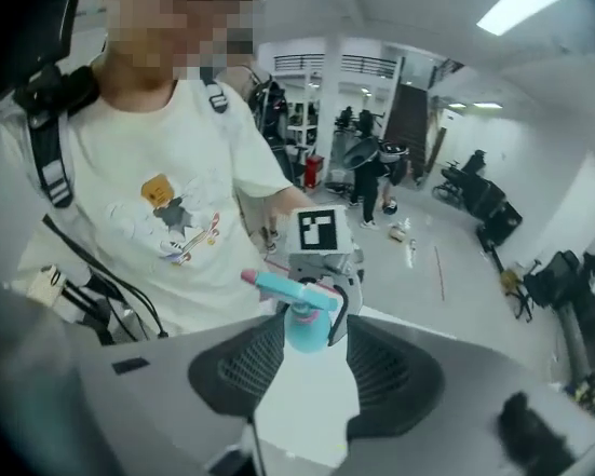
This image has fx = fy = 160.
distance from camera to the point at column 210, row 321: 0.3 m
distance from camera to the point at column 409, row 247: 1.9 m
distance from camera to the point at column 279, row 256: 1.7 m
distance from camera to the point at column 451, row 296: 1.4 m
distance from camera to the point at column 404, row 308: 1.3 m
